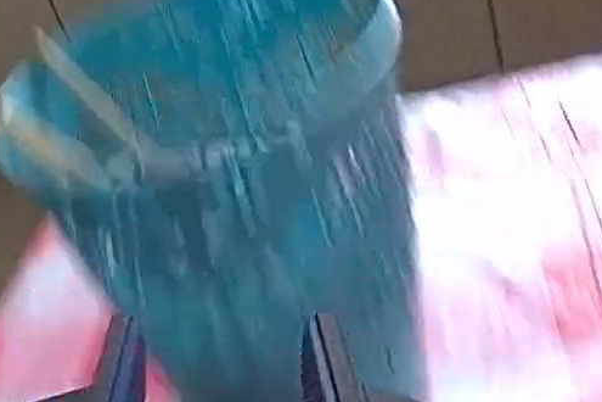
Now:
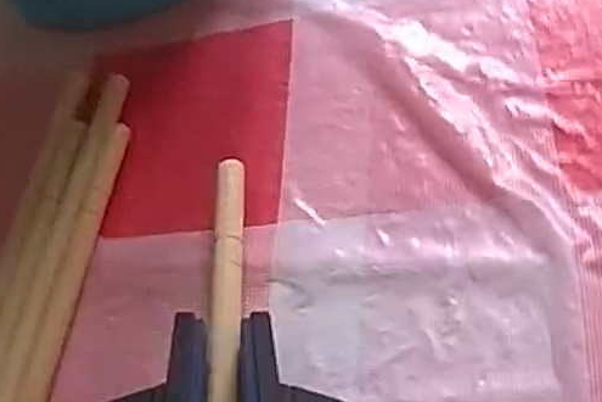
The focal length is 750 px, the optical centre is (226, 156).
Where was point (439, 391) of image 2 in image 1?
out of view
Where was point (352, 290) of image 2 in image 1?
out of view
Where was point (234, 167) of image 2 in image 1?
out of view
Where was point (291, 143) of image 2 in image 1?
out of view
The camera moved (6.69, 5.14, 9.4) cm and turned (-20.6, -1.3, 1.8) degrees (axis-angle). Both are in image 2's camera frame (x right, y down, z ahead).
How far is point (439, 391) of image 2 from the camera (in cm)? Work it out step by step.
Match in image 1: out of view, so can't triangulate
Depth by eye ≈ 11.5 cm
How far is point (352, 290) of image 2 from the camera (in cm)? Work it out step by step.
Match in image 1: out of view, so can't triangulate
Depth by eye ≈ 13.2 cm
